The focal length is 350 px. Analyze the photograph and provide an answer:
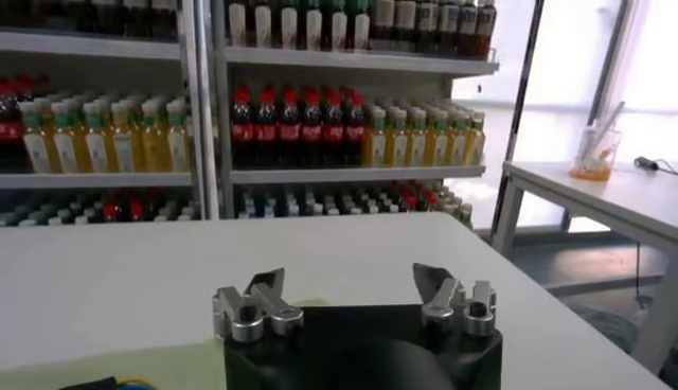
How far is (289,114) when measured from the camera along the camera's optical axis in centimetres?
108.2

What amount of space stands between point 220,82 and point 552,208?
2.197m

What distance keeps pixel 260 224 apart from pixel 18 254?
1.024 feet

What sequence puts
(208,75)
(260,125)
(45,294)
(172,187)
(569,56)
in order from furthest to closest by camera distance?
(569,56)
(172,187)
(260,125)
(208,75)
(45,294)

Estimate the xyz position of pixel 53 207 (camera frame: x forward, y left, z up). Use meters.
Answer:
(1.133, 0.943, -0.026)

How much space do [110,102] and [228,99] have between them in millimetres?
356

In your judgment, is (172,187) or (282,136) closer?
(282,136)

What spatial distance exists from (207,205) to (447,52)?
0.902 m

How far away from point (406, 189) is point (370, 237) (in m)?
0.849

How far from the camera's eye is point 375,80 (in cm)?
143.7

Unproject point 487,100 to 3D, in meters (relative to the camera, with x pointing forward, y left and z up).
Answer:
(1.787, -0.739, 0.506)

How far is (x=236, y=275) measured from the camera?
43.8 cm

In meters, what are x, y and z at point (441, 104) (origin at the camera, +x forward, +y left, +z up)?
(1.322, -0.370, 0.357)

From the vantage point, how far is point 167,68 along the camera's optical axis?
4.149ft

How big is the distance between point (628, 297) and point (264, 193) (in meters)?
1.469

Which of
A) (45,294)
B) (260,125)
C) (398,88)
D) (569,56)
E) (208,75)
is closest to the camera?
(45,294)

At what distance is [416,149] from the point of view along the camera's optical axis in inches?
47.12

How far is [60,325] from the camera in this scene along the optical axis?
0.341 metres

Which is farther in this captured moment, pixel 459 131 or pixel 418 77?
pixel 418 77

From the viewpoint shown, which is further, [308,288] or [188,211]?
[188,211]

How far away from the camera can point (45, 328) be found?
0.337 metres

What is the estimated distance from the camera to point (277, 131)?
110.1 centimetres

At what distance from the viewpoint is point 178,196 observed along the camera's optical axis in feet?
4.177
